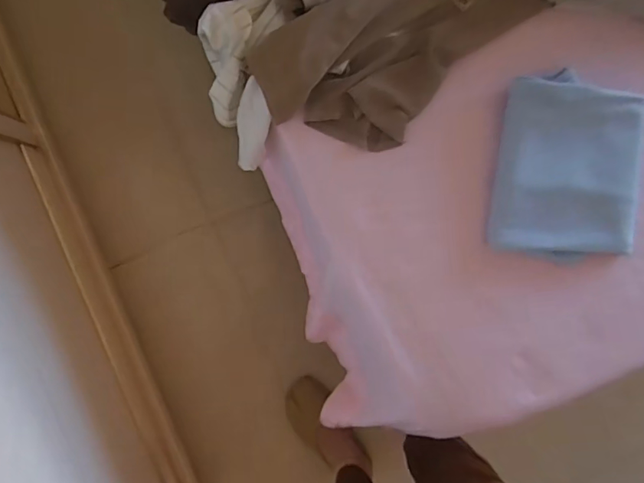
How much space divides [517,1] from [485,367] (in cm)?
42.5

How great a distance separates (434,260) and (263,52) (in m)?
0.307

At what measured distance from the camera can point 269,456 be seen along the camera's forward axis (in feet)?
3.484

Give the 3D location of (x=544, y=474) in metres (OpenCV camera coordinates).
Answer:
(0.545, 0.571, 1.315)

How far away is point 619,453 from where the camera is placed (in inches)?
48.46

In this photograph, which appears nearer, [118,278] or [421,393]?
[421,393]

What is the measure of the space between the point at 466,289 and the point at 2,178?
26.19 inches

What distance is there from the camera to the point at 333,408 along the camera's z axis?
0.777 metres

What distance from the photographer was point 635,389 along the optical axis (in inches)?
47.20

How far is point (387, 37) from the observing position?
1.823ft

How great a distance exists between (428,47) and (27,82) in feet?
2.488

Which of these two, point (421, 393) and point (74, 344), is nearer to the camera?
point (421, 393)

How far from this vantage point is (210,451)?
1056mm

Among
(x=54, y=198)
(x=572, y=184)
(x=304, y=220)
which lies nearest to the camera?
(x=572, y=184)

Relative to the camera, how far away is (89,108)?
96.1cm

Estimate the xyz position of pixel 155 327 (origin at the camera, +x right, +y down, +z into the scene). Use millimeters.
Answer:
(-342, 174, 1020)

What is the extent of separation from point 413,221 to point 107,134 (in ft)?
2.117

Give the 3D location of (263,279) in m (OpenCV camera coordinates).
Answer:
(-0.122, 0.077, 1.037)

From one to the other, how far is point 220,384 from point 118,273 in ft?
1.040

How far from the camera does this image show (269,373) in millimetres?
1076

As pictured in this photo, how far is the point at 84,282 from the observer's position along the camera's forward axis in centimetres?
83.5

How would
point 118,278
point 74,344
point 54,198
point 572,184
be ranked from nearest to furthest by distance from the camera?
point 572,184 < point 74,344 < point 54,198 < point 118,278
